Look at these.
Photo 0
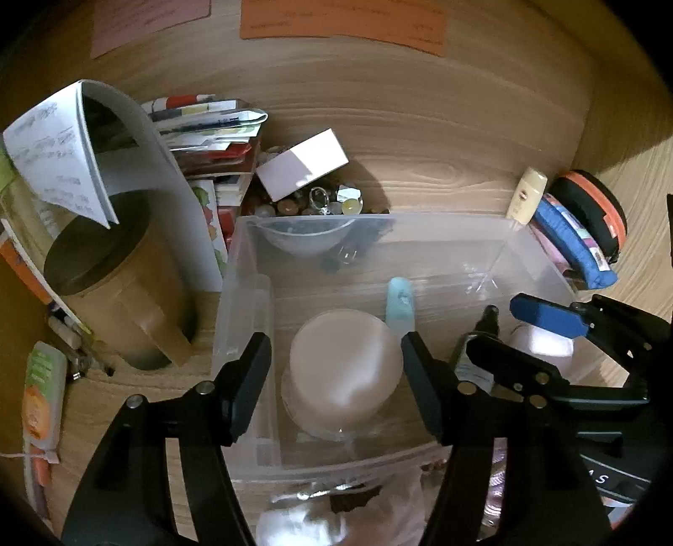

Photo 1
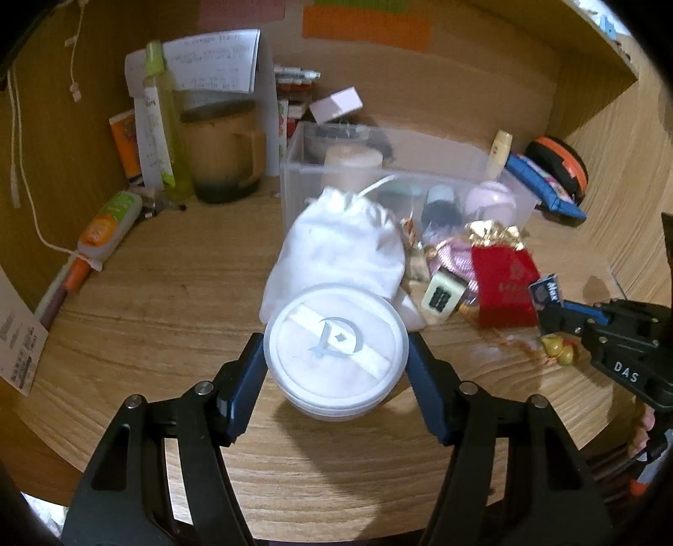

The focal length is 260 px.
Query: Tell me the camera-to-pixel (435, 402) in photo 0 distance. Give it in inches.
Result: Its depth is about 2.9 inches.
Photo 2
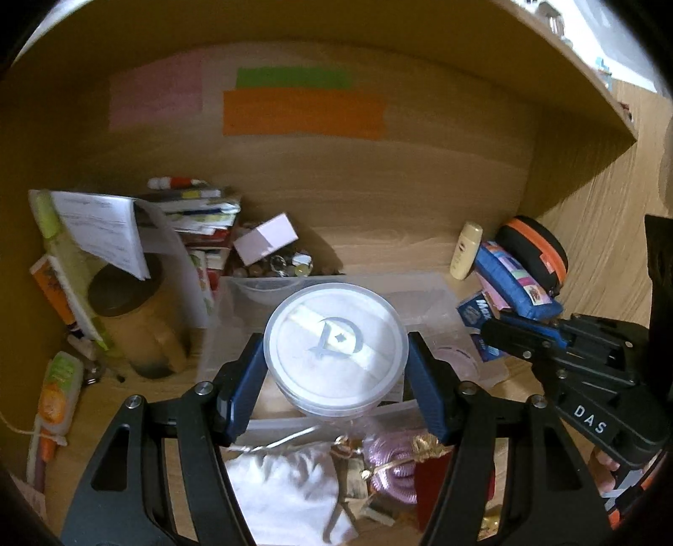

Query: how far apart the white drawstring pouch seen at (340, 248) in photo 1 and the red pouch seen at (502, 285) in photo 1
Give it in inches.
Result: It's about 5.1 inches.
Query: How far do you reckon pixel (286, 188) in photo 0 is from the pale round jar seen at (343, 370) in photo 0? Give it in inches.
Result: I get 6.0 inches.
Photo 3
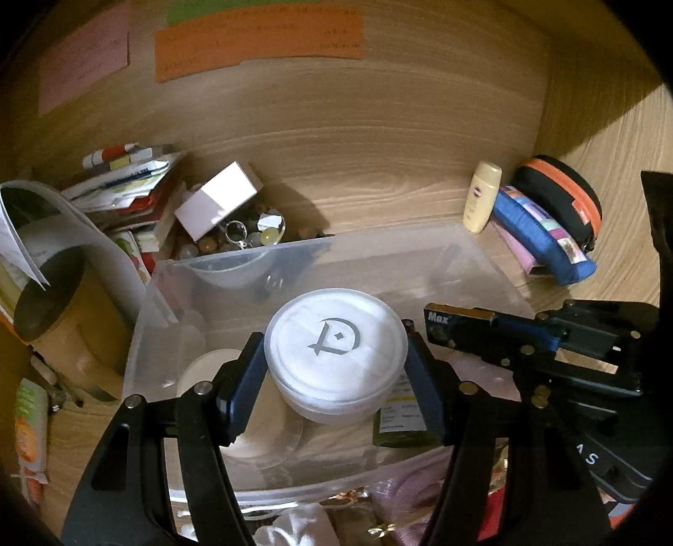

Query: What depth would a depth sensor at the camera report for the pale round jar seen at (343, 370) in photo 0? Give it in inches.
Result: Roughly 4.2 inches.
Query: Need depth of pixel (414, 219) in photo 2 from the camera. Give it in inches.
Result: Close to 15.6 inches.
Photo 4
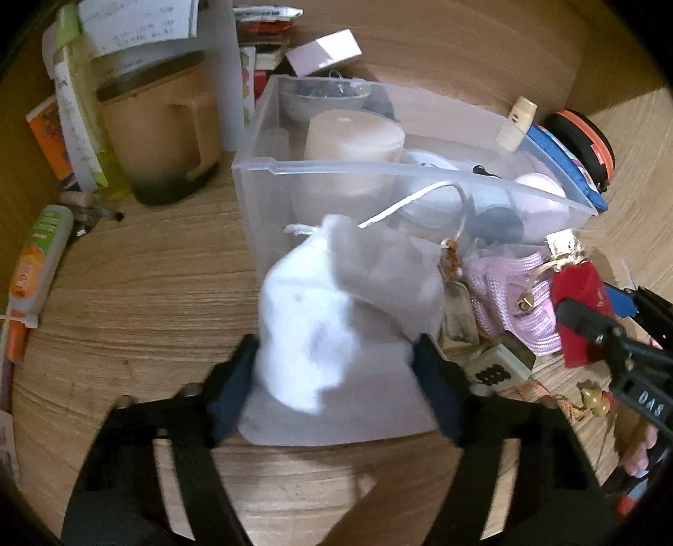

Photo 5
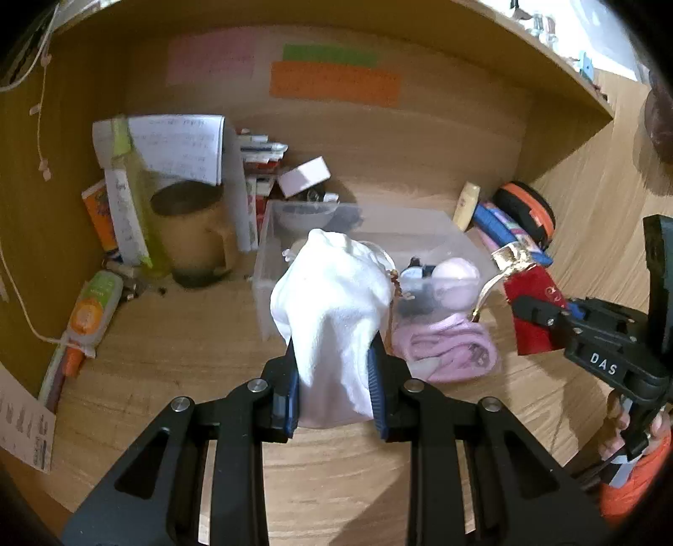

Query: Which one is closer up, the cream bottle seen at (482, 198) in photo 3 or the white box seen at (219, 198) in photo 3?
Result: The white box is closer.
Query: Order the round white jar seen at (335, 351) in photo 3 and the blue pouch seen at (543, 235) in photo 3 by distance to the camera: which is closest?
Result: The round white jar is the nearer one.
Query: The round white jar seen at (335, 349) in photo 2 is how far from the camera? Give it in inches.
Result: Approximately 4.1 inches.
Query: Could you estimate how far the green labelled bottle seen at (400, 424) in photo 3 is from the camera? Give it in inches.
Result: Maybe 4.8 inches.
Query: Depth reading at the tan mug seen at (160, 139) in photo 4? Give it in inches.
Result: Somewhere near 5.0 inches.
